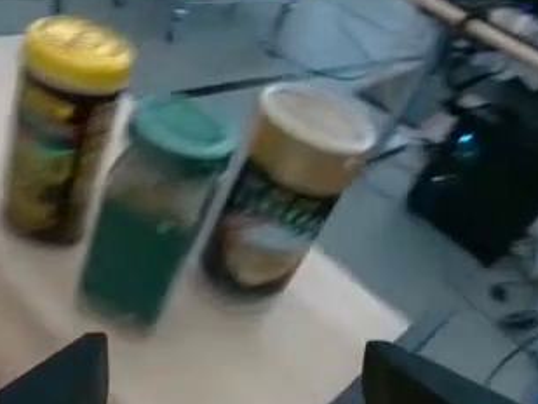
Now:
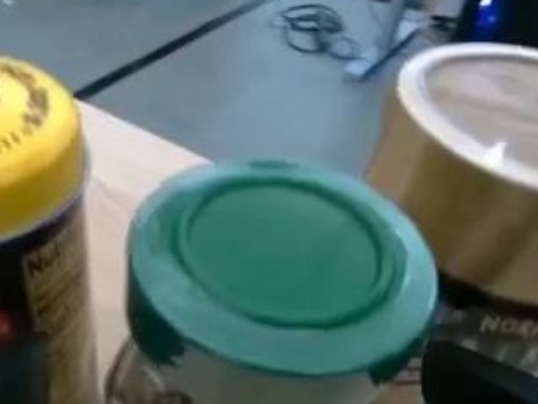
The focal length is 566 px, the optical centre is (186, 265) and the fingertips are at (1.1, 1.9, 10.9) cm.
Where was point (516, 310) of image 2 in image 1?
[284, 188]
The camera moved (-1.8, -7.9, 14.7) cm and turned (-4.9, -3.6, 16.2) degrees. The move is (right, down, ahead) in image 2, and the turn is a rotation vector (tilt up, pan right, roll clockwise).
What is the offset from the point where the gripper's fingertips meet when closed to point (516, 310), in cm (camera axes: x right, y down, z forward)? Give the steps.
In image 1: (284, 188)
Lens distortion: small
Corrected for the turn = (284, 188) rotated by (4.9, 3.6, -16.2) degrees = (289, 107)
Parallax in x = 289 − 516 = -227 px
Pixels from centre = 289 − 186 = 103 px
Depth = (focal length × move right − pixels from centre × move ahead) / parallax = (566 × (-1.8) − 103 × 14.7) / (-227) = (-1018.8 − 1514.1) / (-227) = -2532.9 / (-227) = 11.2 cm
Right of the camera = (x − centre x) × depth / focal length = (516 − 186) × 11.2 / 566 = 6.5 cm
Down from the camera = (y − centre y) × depth / focal length = (310 − 265) × 11.2 / 566 = 0.9 cm
From the fingertips = (right, down, depth) − fingertips = (6.5, 0.9, 11.2) − (1.1, 1.9, 10.9) = (5.4, -1.0, 0.3) cm
Between the fingers? no
